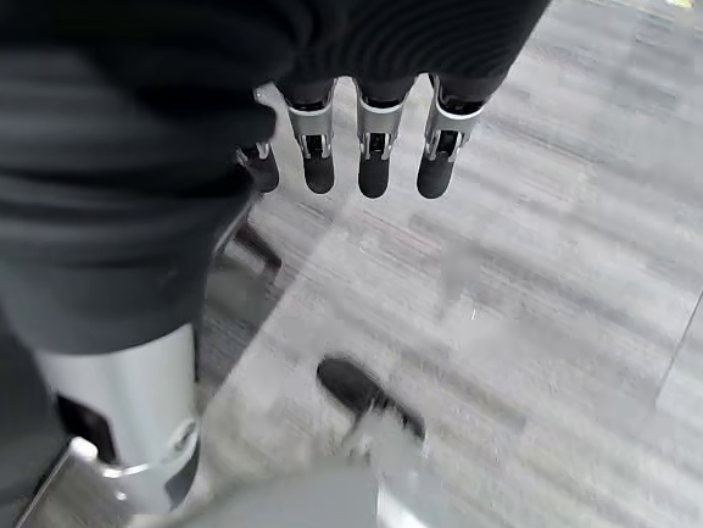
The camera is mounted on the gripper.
How far away from the viewer does the surface at (673, 499) sit? Around 19.2 inches.
What's the camera's distance to the surface at (278, 271)? Around 25.3 inches.
Please report the distance between the lens and the surface at (431, 256). Around 24.4 inches.
Could you figure out which of the surface at (524, 333) and the surface at (155, 417) is farther away? The surface at (524, 333).
In this picture, how far from the camera is the surface at (656, 504)? Around 19.2 inches.
Camera distance of the surface at (473, 164)? Around 26.1 inches.
